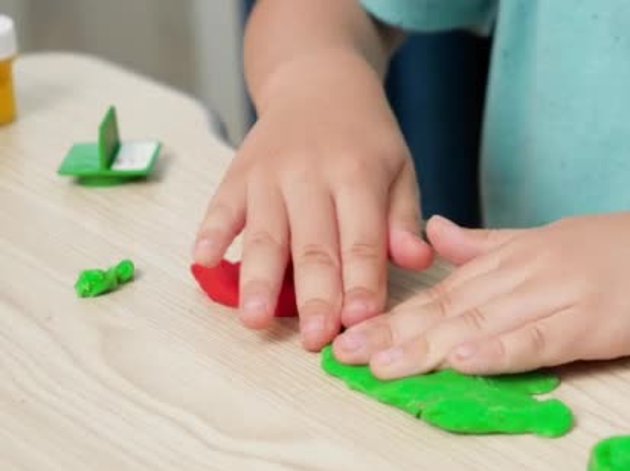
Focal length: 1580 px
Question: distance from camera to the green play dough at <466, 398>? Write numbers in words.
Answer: Forty-six centimetres.

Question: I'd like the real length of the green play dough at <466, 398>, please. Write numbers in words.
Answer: Seven centimetres.

